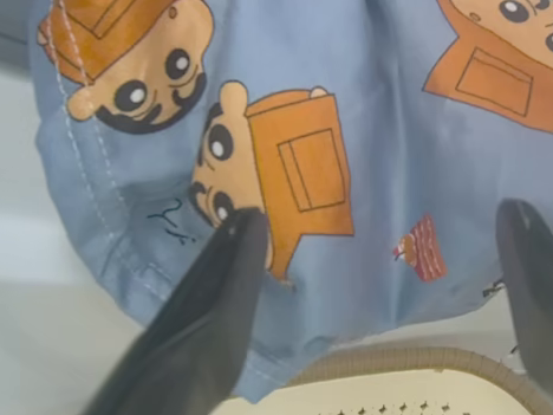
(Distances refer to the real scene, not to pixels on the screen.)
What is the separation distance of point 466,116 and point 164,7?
8.4 centimetres

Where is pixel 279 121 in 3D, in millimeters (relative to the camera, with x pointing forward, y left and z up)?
(149, -1, 22)

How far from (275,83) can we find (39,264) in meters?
0.128

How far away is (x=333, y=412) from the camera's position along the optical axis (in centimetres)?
33.8

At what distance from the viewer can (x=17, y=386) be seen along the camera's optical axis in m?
0.295

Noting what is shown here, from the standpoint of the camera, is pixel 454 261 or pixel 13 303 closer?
pixel 454 261

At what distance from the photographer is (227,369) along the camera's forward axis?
8.6 cm

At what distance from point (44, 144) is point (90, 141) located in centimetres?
1.1

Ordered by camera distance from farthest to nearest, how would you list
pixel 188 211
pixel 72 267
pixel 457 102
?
pixel 72 267, pixel 188 211, pixel 457 102

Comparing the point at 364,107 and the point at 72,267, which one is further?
the point at 72,267

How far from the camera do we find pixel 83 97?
0.509 feet

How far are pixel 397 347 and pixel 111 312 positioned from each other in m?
0.147

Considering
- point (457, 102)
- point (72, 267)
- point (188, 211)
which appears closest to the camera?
point (457, 102)

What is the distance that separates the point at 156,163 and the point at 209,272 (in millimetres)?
81

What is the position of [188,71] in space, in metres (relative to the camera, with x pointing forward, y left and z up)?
(0.158, 0.023, 0.036)

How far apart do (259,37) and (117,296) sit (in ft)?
0.279

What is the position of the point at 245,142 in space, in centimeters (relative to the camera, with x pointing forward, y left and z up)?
(15.1, 0.8, 1.7)

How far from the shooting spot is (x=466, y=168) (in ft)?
0.474

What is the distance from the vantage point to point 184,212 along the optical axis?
177 millimetres

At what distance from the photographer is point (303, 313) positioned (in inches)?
6.01

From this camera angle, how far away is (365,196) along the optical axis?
6.12 inches

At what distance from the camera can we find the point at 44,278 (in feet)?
0.768

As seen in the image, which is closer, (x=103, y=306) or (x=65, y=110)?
(x=65, y=110)
